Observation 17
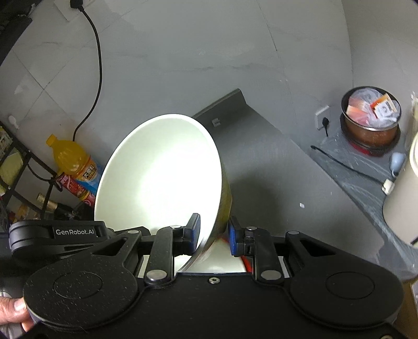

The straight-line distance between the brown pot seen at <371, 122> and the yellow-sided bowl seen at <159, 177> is 59 cm.
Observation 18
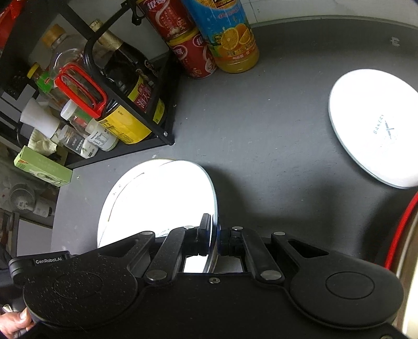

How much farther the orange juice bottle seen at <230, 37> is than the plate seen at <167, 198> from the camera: 3 cm.
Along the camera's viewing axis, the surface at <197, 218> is 17 cm out.
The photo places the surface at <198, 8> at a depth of 18 cm.
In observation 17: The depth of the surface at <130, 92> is 40 cm.
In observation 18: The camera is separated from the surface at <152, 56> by 34 cm.
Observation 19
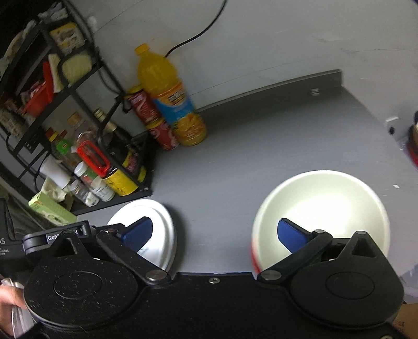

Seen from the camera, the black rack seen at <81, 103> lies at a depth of 28 cm.
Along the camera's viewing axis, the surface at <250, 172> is 37 cm out.
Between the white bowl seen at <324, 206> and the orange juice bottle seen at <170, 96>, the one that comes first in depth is the white bowl.
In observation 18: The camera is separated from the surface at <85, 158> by 35 cm.
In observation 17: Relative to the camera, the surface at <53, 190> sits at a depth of 44 cm.
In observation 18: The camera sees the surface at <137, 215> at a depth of 20 cm.
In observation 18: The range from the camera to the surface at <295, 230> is 18 cm.
